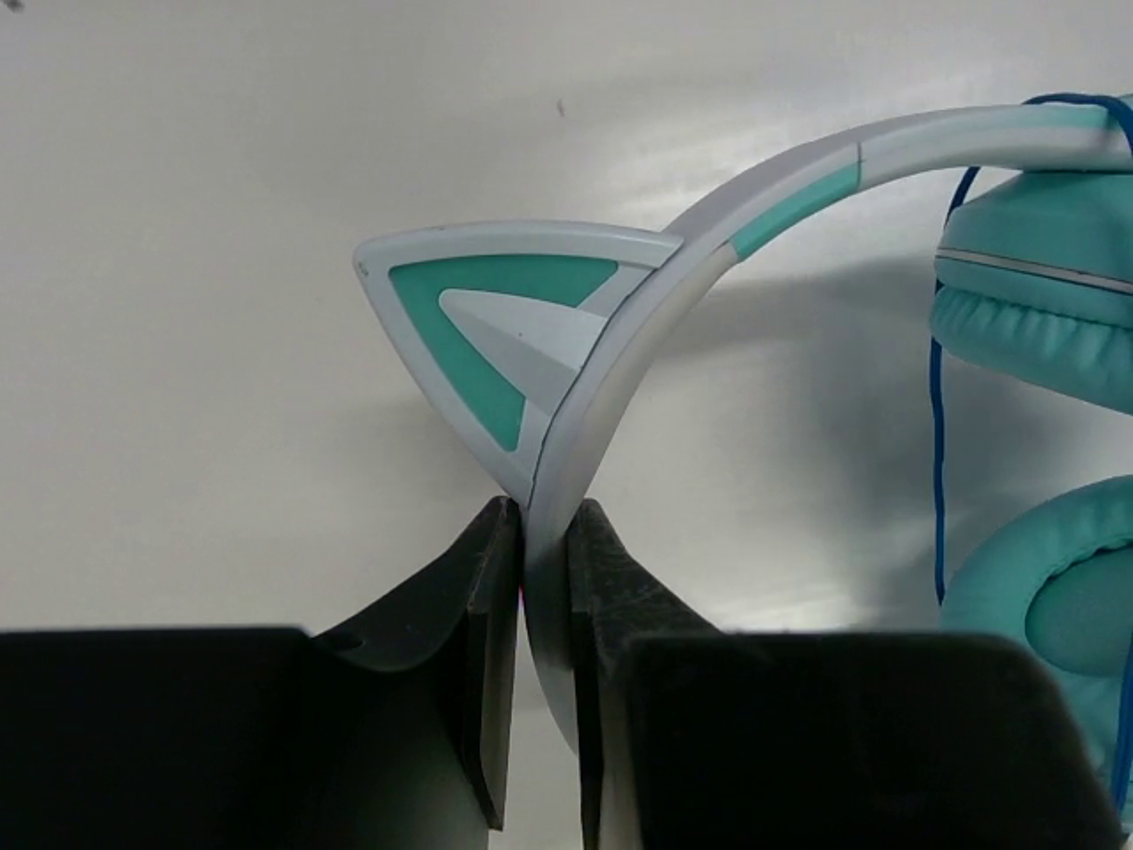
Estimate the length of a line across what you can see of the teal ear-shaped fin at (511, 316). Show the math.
True size ≈ 3.8 cm
Edge pixels: (382, 239), (585, 361)
Apparent size = sqrt((585 - 382)^2 + (361 - 239)^2) = 237 px
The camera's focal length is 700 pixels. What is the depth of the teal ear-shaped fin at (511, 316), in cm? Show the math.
Distance = focal length * true size / apparent size = 700 * 3.8 / 237 = 11.2 cm
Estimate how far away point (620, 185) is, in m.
0.211
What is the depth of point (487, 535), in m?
0.118
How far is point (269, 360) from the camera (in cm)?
22.3
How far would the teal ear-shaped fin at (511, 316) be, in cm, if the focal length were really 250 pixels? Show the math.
Distance = focal length * true size / apparent size = 250 * 3.8 / 237 = 4.0 cm
